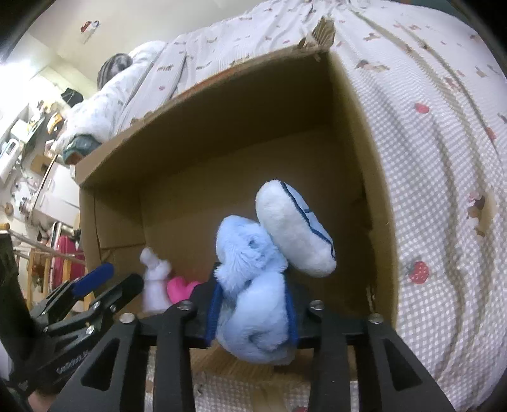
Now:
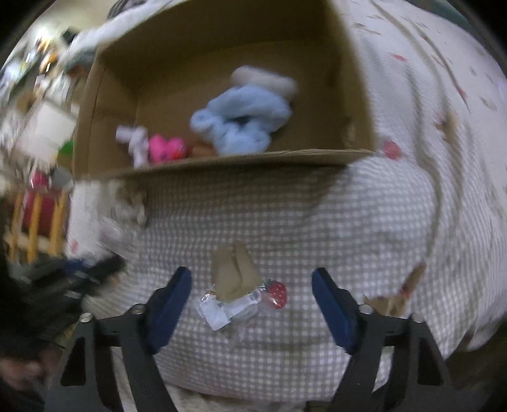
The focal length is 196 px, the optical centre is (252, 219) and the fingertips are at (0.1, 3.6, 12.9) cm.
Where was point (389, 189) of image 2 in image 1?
[408, 334]
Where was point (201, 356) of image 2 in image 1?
out of view
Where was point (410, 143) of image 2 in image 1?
[441, 251]
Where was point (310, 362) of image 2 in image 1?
out of view
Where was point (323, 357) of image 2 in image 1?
out of view
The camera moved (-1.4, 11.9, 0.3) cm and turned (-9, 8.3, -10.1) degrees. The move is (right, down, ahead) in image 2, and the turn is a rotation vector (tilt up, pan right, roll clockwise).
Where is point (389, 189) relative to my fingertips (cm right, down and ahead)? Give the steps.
Same point in image 1: (408, 334)
Lens distortion: too large to triangulate
Estimated depth ≈ 12.6 cm
Right of the camera ≈ 11.0 cm
Down from the camera ≈ -2.4 cm
From the fingertips = (right, down, depth) - fingertips = (11.0, -2.4, 12.6) - (0.1, 3.6, 12.9) = (10.9, -6.0, -0.3) cm
Between the fingers? no
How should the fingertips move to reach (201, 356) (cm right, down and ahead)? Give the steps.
Same point in image 1: out of view, so can't triangulate
Estimated depth ≈ 13.7 cm
Right of the camera ≈ -4.4 cm
Down from the camera ≈ 12.0 cm
From the fingertips = (right, down, depth) - fingertips = (-4.4, 12.0, 13.7) - (0.1, 3.6, 12.9) = (-4.5, 8.4, 0.8) cm
Between the fingers? no
